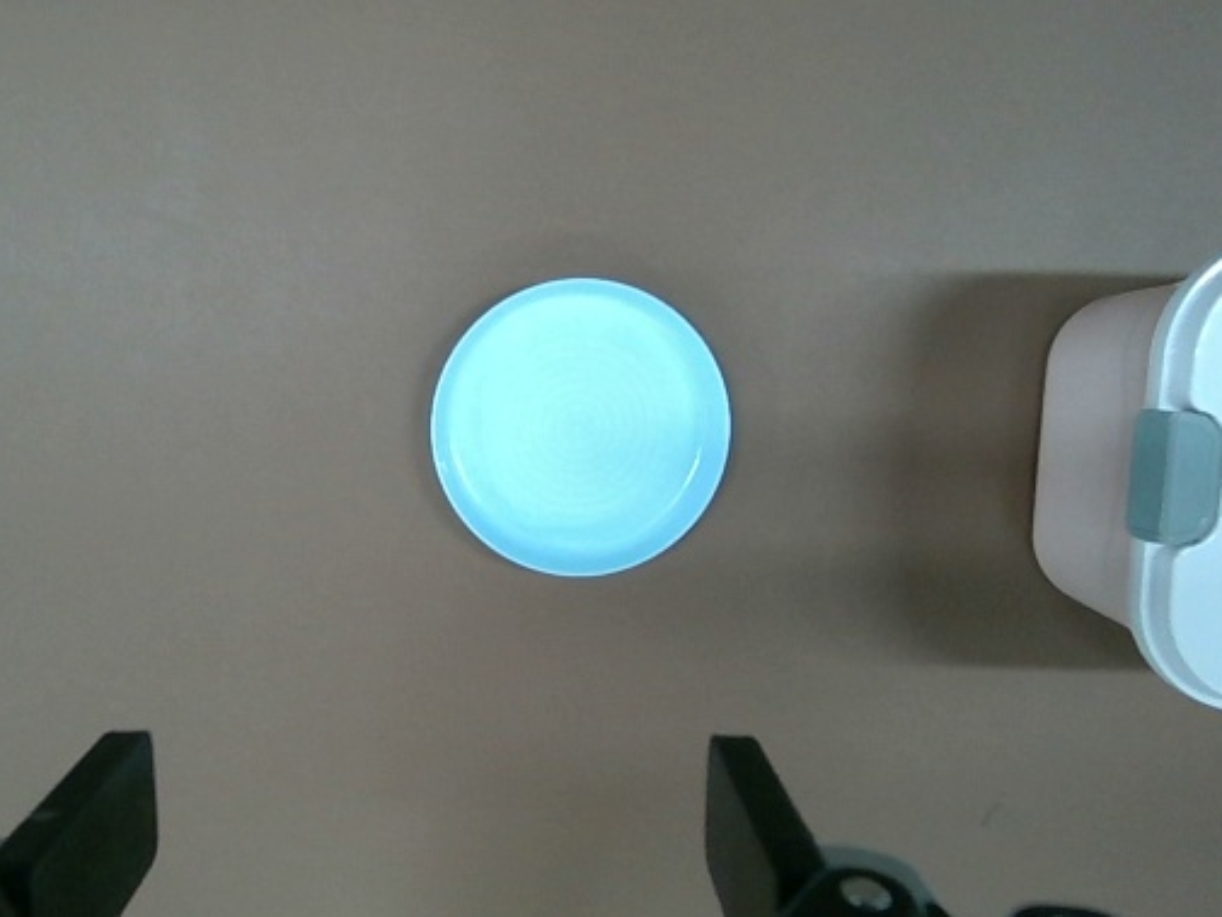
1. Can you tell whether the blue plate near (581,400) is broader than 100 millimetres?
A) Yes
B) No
A)
